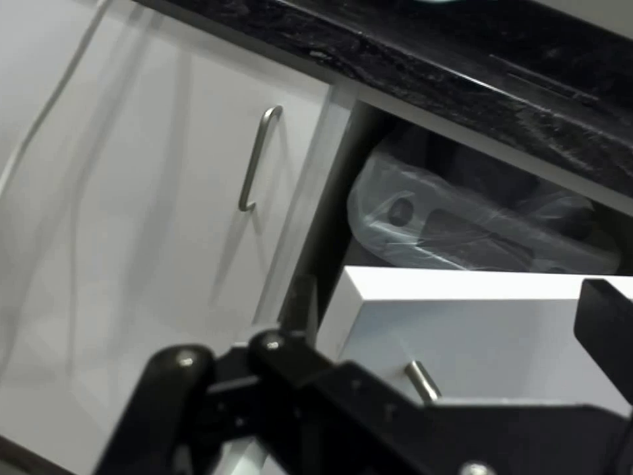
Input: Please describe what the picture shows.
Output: The picture shows white cabinetry beneath a dark, veined countertop, with a pulled-out compartment holding a bin lined with a clear plastic bag and black gripper parts in the foreground.
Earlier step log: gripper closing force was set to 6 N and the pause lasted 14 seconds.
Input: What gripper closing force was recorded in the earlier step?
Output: It was 6 N.
Input: By how much does the camera's distance to the spot at (x=471, y=247) exceed its distance to the door at pixel (x=488, y=342)? Roughly is fine.
Output: 29 centimeters
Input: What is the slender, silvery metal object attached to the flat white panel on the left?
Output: It is a bar handle.
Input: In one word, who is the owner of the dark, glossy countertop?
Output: Unknown; the photo cannot show this.
